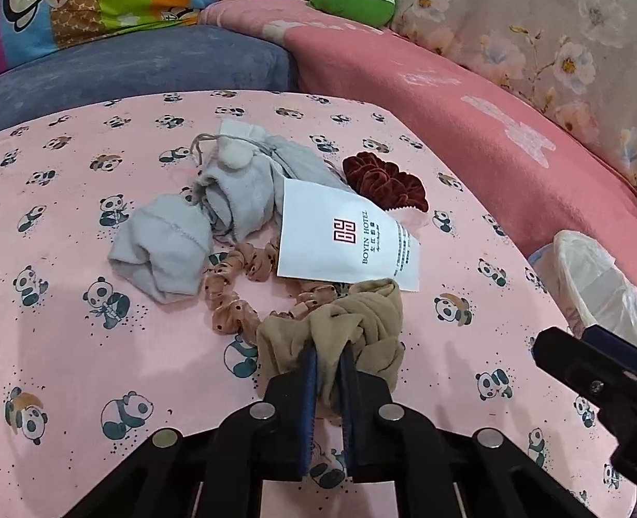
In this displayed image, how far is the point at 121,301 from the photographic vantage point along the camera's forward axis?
0.165 m

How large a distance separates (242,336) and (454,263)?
185mm

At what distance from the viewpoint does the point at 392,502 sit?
0.420ft

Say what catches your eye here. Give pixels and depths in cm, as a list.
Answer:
- pink panda-print table (64, 343): 13.7 cm
- white hotel packet (347, 238): 20.0 cm
- crumpled tan stocking (353, 326): 13.7 cm
- tan dotted scrunchie (241, 293): 19.1 cm
- dark red scrunchie (385, 180): 26.1 cm

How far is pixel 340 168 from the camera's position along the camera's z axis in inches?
12.11

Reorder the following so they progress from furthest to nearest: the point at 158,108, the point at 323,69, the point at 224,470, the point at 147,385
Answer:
the point at 323,69 > the point at 158,108 > the point at 147,385 > the point at 224,470

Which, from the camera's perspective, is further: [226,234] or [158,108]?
[158,108]

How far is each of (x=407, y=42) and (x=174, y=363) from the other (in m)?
1.086

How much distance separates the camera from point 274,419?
73mm

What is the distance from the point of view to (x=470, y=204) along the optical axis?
0.334 m

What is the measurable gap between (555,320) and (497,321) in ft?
0.294

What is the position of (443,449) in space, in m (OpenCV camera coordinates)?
(0.028, 0.043, 0.059)

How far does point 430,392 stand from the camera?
0.176 meters

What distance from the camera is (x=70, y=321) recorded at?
14.7 centimetres

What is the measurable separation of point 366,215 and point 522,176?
0.380m

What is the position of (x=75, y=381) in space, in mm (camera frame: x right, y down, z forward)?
(-134, 65, 127)

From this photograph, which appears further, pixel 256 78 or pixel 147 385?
pixel 256 78

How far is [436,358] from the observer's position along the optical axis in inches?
7.61
